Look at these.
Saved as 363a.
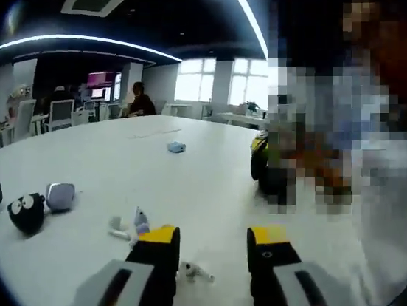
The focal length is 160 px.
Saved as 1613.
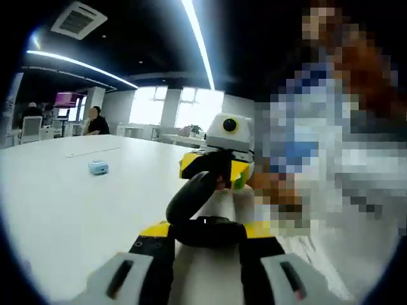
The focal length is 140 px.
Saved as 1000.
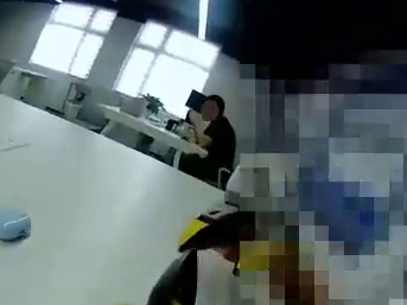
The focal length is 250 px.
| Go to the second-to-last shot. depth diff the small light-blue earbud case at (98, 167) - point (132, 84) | -375.4 cm |
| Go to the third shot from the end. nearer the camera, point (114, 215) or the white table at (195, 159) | Point (114, 215) |
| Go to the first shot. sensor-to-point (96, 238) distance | 12.9 cm |
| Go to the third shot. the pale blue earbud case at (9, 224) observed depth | 19.8 cm |
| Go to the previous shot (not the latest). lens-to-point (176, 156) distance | 55.6 cm |
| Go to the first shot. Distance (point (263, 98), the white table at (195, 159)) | 454.4 cm |
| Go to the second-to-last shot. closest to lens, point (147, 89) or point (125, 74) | Point (125, 74) |
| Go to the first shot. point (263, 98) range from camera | 422.5 cm |
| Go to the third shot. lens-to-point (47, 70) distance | 397.1 cm |
